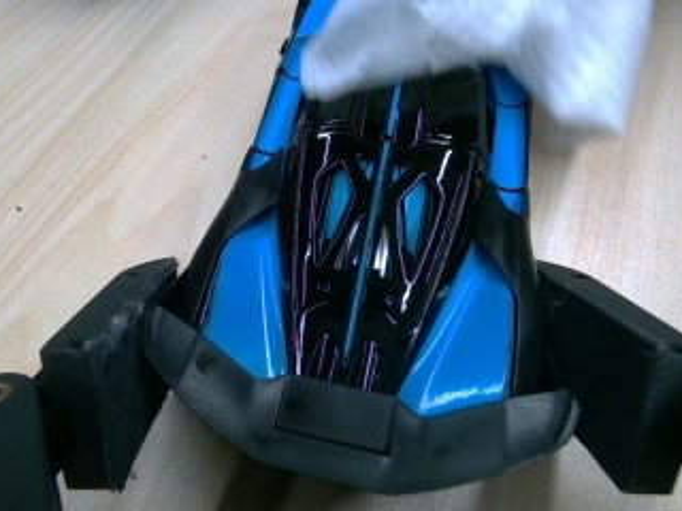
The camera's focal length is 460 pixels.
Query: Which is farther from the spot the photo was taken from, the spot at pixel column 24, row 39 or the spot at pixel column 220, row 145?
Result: spot at pixel column 24, row 39
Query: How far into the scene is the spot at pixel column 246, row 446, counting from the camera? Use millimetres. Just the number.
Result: 65
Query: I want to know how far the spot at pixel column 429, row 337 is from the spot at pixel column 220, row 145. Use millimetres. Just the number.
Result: 92
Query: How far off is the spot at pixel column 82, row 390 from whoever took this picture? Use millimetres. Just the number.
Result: 62
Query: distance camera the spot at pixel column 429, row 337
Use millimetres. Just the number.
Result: 76
